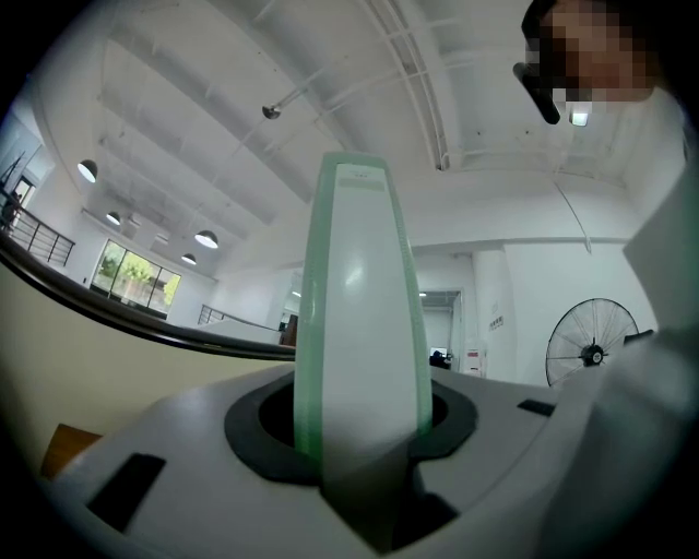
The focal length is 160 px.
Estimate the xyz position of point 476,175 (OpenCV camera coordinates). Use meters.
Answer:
(1.624, -1.336, 1.599)

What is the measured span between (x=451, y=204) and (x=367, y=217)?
2.136m

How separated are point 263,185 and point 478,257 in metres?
4.284

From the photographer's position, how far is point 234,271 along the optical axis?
3.920 meters

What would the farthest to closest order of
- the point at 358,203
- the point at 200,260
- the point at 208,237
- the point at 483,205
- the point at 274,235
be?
the point at 200,260, the point at 274,235, the point at 208,237, the point at 483,205, the point at 358,203

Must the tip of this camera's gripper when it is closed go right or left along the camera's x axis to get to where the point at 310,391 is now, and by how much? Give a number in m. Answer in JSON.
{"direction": "left", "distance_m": 0.021}

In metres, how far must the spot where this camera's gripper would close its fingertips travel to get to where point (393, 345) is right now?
0.066

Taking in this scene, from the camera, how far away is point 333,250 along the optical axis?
0.215 feet

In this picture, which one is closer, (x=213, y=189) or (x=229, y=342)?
(x=229, y=342)

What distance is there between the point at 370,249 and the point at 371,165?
68mm

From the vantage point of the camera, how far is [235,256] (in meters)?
4.308

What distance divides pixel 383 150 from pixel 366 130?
1.245 feet

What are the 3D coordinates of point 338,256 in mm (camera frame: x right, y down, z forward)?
(-5, -9, 65)

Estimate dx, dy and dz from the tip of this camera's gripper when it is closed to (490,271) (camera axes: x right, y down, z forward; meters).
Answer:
(1.899, -0.157, 1.727)

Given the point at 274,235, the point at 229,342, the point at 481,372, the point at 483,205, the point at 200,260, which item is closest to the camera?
the point at 229,342

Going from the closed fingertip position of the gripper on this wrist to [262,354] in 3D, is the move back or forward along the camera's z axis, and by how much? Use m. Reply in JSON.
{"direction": "forward", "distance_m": 0.379}

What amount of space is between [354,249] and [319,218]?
0.023m

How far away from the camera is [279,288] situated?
3105mm

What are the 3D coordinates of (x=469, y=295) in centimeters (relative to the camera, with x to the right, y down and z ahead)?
(231.8, 32.1, 280.4)

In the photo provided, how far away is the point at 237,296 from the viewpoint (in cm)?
364.8

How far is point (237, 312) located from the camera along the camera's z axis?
3404mm

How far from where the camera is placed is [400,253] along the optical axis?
6.8cm

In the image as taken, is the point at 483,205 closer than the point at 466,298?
Yes

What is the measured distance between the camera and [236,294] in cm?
372.1

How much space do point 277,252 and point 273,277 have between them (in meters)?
0.518

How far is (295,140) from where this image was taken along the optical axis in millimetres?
2053

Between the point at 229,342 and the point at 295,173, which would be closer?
the point at 229,342
